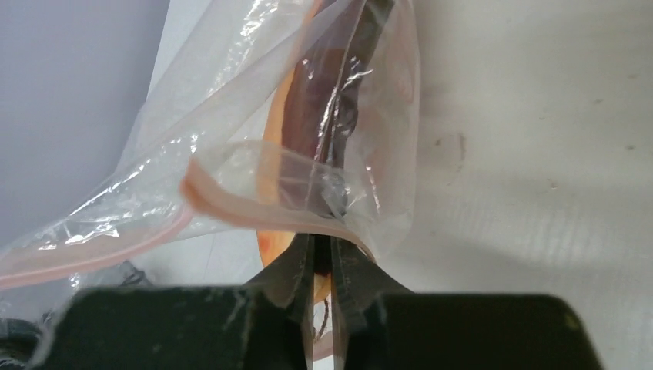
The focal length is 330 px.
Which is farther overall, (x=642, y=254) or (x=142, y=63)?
(x=142, y=63)

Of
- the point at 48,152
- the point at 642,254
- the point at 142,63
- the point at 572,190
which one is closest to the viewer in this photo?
the point at 642,254

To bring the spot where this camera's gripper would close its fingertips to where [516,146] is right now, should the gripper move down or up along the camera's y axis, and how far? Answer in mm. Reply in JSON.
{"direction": "up", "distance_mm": 39}

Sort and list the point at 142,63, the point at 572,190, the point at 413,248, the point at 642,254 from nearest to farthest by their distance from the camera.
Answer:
the point at 642,254, the point at 572,190, the point at 413,248, the point at 142,63

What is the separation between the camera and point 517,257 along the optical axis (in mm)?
175

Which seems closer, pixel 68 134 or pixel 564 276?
pixel 564 276

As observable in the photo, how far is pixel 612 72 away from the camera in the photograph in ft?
0.520

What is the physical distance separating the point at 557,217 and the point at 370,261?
12.6cm

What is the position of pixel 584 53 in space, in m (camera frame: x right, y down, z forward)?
(0.134, -0.067, 0.167)

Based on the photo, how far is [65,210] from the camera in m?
0.617

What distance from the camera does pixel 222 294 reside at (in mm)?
33

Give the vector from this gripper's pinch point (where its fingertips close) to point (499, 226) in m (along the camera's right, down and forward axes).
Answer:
(0.100, 0.006, 0.035)

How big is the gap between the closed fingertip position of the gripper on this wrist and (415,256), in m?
0.096

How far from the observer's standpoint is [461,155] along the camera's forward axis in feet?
0.679

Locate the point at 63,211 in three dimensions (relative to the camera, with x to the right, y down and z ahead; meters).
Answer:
(-0.488, 0.052, 0.615)

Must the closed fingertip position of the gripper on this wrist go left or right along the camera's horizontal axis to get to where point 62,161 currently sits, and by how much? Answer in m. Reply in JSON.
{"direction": "left", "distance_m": 0.484}

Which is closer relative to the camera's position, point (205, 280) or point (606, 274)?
point (606, 274)

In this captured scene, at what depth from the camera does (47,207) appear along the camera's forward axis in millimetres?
598

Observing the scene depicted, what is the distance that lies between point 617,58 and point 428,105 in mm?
99

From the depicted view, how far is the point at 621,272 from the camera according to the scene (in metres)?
0.146

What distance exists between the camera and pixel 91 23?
62.3 cm

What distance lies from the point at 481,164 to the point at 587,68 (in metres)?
0.069

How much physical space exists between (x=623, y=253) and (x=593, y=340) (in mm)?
42

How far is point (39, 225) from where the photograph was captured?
593mm

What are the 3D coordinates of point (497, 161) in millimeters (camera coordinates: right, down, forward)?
(101, -13, 190)

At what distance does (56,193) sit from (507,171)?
73.1 centimetres

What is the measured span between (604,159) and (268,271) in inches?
6.58
